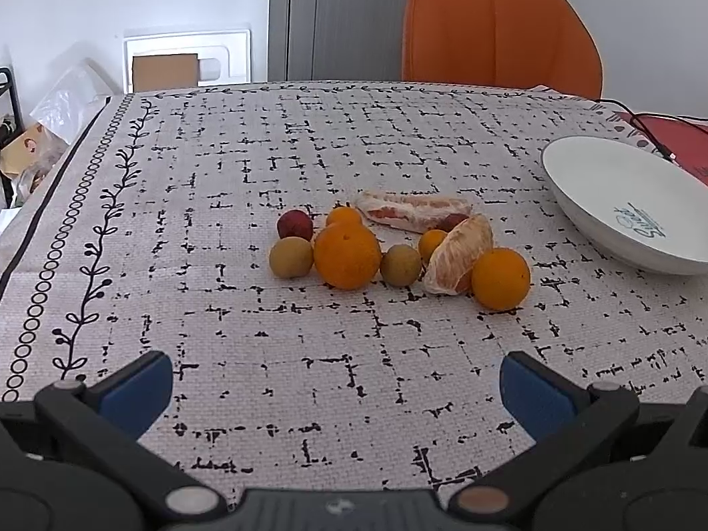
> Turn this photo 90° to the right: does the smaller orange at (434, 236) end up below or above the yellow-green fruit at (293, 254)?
below
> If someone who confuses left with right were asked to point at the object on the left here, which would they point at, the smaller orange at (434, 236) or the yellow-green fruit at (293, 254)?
the smaller orange
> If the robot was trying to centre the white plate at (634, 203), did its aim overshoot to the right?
no
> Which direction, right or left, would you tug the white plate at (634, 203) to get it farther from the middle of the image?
right
